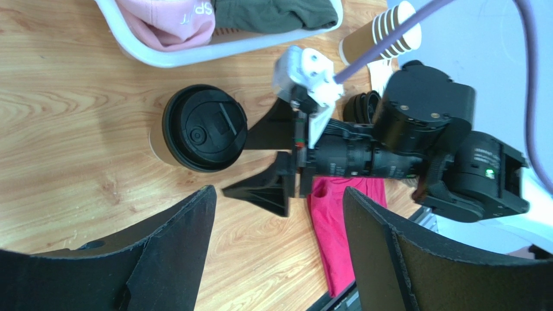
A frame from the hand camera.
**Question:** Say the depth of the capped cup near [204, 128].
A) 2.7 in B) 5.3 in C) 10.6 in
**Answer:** C) 10.6 in

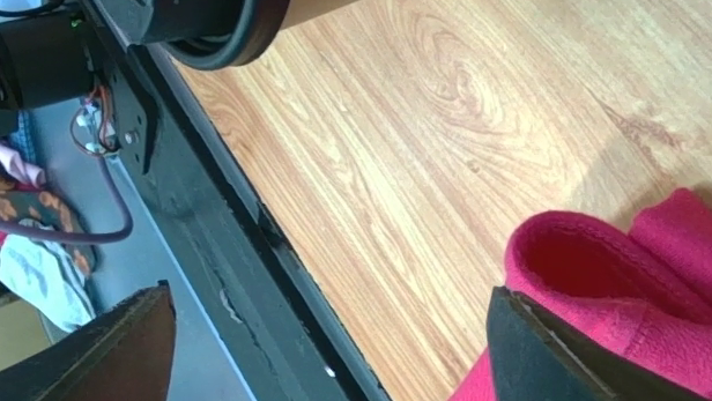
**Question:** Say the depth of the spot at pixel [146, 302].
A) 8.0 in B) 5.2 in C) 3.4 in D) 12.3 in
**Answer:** B) 5.2 in

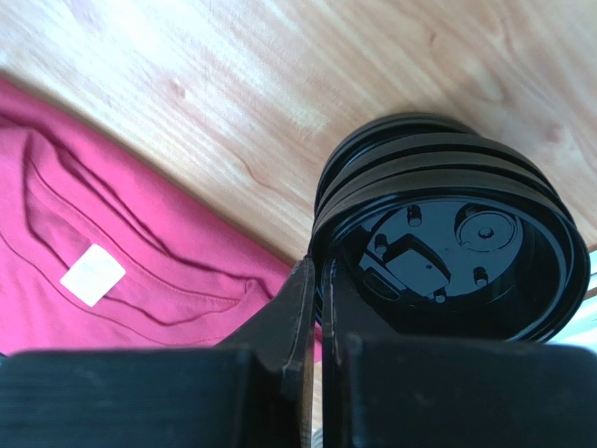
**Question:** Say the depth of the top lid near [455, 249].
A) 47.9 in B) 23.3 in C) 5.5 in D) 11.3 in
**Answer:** C) 5.5 in

